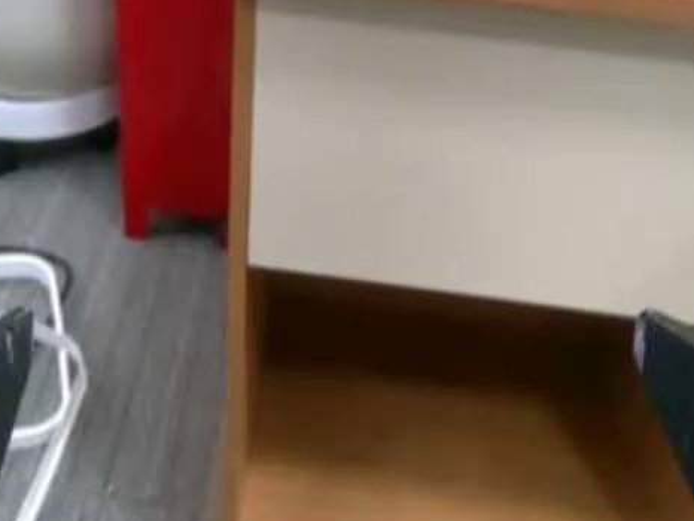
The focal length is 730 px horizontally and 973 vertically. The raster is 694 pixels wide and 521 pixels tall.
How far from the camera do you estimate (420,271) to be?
491mm

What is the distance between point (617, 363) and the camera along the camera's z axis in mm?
796

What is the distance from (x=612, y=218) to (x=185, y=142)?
628mm

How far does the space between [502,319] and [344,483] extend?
11.70 inches

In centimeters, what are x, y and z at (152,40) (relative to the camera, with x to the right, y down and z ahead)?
(-24.5, -20.7, 90.3)

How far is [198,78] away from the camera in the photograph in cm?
92.7

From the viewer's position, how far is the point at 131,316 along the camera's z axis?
0.887m

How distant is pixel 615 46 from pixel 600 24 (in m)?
0.014

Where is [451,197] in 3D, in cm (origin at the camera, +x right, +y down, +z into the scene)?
(6.4, -2.9, 46.8)

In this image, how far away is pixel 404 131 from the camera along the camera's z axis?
45.0cm

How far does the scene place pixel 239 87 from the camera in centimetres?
44.1

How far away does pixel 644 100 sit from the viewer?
44.0cm

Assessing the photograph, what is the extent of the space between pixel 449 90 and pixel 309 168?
9.1 cm

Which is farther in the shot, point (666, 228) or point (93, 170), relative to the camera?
point (93, 170)

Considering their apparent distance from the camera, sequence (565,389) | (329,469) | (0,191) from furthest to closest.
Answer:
(0,191) → (565,389) → (329,469)

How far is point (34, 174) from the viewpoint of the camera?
1.090 m

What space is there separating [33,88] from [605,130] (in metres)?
0.855

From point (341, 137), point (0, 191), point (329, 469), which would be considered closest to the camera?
point (341, 137)

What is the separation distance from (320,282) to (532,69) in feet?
1.513

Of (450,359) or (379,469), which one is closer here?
(379,469)

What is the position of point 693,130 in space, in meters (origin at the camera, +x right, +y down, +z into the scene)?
(0.199, -0.056, 0.448)

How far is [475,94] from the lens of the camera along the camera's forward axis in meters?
0.439

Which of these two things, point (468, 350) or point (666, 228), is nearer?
point (666, 228)
